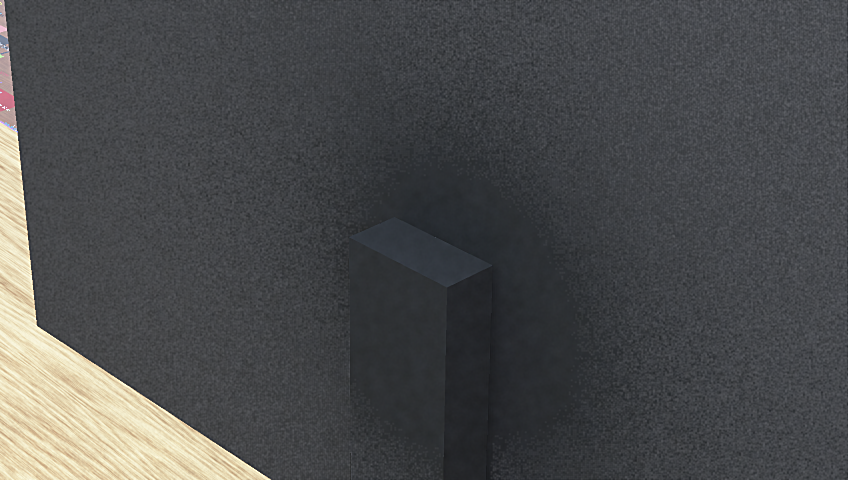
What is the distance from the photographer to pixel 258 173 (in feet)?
2.716

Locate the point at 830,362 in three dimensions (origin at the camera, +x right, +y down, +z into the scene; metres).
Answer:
(0.134, 0.040, 0.626)

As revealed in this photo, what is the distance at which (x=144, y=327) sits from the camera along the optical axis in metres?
0.943

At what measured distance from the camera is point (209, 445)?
3.646ft

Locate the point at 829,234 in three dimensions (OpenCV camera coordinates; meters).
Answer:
(0.130, -0.002, 0.609)

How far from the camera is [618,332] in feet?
2.282

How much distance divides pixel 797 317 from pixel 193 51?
0.322 m

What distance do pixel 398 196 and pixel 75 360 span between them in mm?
486

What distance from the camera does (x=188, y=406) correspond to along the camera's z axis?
3.077 ft

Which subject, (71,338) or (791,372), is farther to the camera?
(71,338)

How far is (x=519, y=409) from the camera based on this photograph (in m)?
0.752

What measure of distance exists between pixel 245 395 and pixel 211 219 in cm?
8.9

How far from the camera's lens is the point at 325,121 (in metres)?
0.781

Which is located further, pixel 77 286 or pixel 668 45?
pixel 77 286

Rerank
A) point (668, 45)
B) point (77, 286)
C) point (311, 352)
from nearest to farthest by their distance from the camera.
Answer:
point (668, 45)
point (311, 352)
point (77, 286)

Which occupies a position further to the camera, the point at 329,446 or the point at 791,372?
the point at 329,446

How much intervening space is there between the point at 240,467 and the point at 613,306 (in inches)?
17.68

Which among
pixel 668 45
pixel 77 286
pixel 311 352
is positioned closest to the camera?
pixel 668 45

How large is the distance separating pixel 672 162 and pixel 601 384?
0.105 metres

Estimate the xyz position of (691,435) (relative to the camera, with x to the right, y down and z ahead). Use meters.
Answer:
(0.097, 0.071, 0.686)

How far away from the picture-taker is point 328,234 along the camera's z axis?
0.805 m

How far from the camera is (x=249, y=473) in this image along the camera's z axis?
1.087 m

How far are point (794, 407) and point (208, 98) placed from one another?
31.6cm
